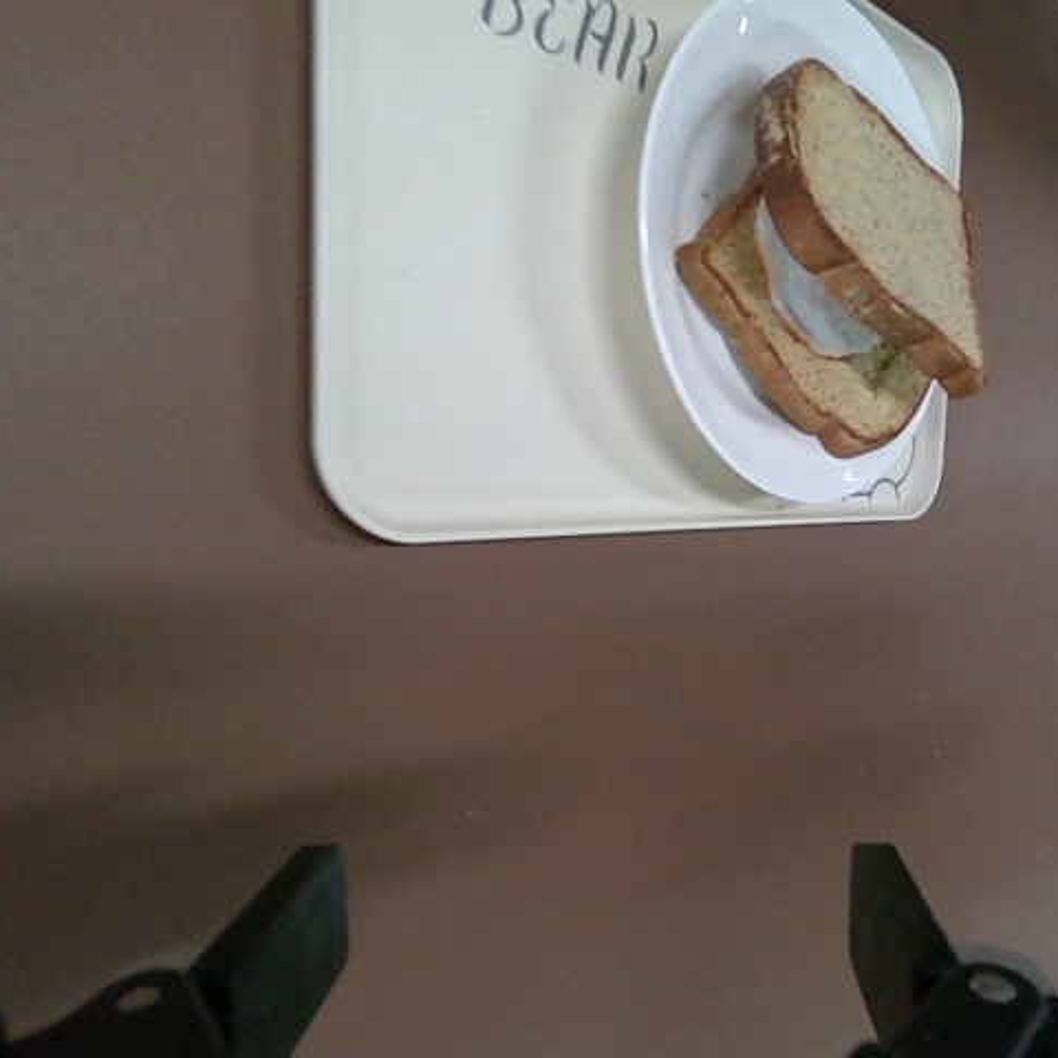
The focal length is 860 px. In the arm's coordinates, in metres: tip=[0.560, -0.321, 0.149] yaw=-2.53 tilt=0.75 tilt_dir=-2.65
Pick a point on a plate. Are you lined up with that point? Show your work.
Plate: pixel (688, 210)
Going straight down, the gripper lands at: (307, 681)
Error right in the picture ≈ 0.181 m
Error up in the picture ≈ 0.166 m
Picture right, in the arm's axes = (cos(yaw), sin(yaw)) = (cos(-2.53), sin(-2.53)) = (-0.819, -0.574)
Picture up, in the arm's axes = (-sin(yaw), cos(yaw)) = (0.574, -0.819)
Move = error right × picture right + error up × picture up = 0.181 × (-0.819, -0.574) + 0.166 × (0.574, -0.819) = (-0.053, -0.240) m
Goal = tip + move = (0.560, -0.321) + (-0.053, -0.240) = (0.507, -0.561) m
Length of the move = √((-0.053)² + (-0.240)²) = 0.246 m
Lined up (within 0.02 m)? 0.246 ≥ 0.02, so no
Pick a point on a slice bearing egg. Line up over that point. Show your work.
Slice bearing egg: pixel (807, 378)
Going straight down, the gripper lands at: (307, 681)
Error right in the picture ≈ 0.226 m
Error up in the picture ≈ 0.094 m
Picture right, in the arm's axes = (cos(yaw), sin(yaw)) = (cos(-2.53), sin(-2.53)) = (-0.819, -0.574)
Picture up, in the arm's axes = (-sin(yaw), cos(yaw)) = (0.574, -0.819)
Move = error right × picture right + error up × picture up = 0.226 × (-0.819, -0.574) + 0.094 × (0.574, -0.819) = (-0.131, -0.207) m
Goal = tip + move = (0.560, -0.321) + (-0.131, -0.207) = (0.429, -0.528) m
Length of the move = √((-0.131)² + (-0.207)²) = 0.245 m
Lined up before moving (within 0.02 m)? 0.245 ≥ 0.02, so no
